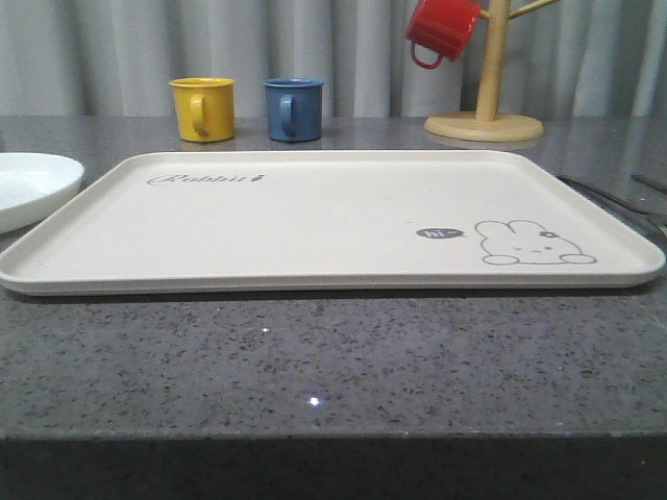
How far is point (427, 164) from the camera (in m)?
0.507
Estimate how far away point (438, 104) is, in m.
0.770
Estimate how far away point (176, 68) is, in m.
0.780
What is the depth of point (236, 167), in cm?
50.3
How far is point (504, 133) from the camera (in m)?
0.624
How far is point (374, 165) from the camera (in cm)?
50.7
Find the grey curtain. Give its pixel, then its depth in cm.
(59, 58), 74.9 cm
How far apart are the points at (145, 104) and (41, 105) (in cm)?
15.6
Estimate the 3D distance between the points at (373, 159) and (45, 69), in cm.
54.9
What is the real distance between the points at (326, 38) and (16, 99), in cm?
47.1
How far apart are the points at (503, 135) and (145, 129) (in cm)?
52.0
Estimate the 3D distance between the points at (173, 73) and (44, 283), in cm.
58.9
